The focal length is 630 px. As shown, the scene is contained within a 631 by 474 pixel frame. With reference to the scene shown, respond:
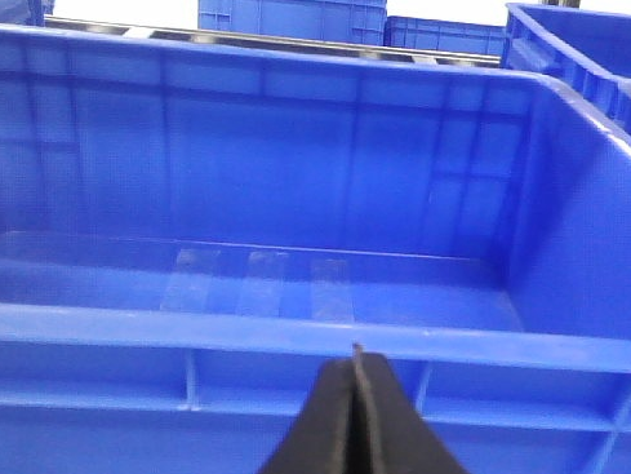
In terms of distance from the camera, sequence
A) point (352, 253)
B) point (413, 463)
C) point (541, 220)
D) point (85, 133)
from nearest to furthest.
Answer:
point (413, 463)
point (541, 220)
point (85, 133)
point (352, 253)

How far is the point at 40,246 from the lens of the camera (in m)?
0.501

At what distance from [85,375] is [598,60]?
0.772 m

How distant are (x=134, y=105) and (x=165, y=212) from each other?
8.8cm

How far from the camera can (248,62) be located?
0.449 m

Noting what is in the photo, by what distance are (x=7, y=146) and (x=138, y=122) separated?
0.100 metres

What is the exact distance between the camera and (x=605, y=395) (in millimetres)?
194

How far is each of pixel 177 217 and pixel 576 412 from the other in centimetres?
37.3

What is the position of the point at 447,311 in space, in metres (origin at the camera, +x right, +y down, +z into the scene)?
(0.098, 0.056, 0.471)

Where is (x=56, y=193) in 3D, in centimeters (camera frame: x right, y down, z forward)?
(-19.8, -3.4, 49.9)

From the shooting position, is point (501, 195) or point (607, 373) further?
point (501, 195)

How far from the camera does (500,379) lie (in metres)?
0.190

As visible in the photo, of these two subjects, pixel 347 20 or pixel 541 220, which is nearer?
pixel 541 220

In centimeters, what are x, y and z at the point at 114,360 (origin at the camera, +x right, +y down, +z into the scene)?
(-5.7, 3.5, 18.6)

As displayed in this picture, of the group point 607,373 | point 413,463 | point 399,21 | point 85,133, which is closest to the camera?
point 413,463

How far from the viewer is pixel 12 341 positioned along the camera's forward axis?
0.180 metres

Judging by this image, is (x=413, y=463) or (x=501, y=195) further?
(x=501, y=195)

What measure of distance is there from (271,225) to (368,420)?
0.428m

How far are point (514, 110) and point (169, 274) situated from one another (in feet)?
0.939

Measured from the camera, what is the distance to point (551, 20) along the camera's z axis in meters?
0.762

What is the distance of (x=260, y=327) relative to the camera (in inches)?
7.19

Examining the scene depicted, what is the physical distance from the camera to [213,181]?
19.43 inches

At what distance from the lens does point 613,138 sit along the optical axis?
35.1cm
